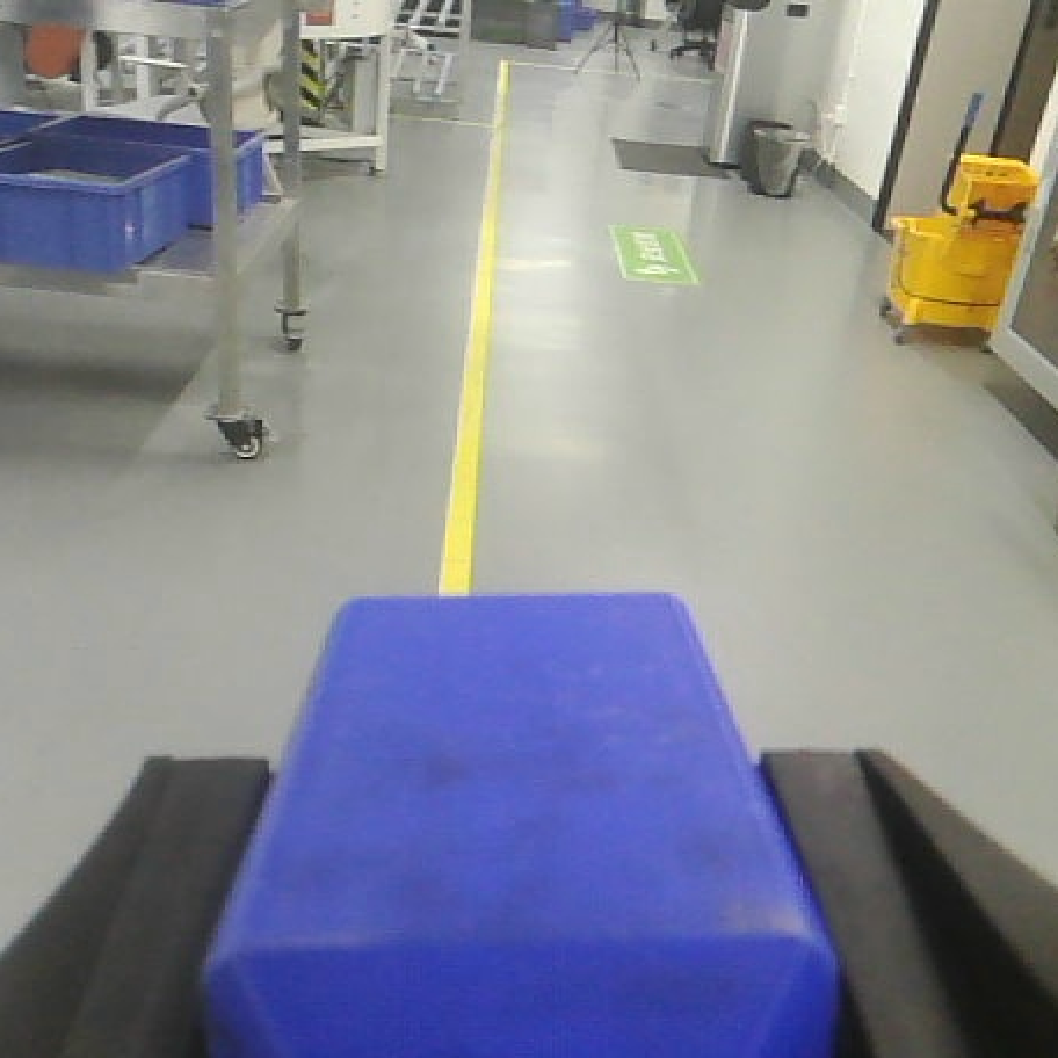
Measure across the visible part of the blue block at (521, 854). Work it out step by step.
True size: about 4.3 cm
Edge pixels: (247, 854), (794, 854)
Size in pixels = 794 - 247 = 547 px
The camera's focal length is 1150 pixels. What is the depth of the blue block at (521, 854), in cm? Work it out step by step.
Depth = focal length * true size / size in pixels = 1150 * 4.3 / 547 = 9.0 cm
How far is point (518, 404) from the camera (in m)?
2.893
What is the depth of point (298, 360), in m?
2.939
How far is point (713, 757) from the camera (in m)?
0.103
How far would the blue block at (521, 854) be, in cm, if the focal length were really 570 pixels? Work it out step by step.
Depth = focal length * true size / size in pixels = 570 * 4.3 / 547 = 4.5 cm
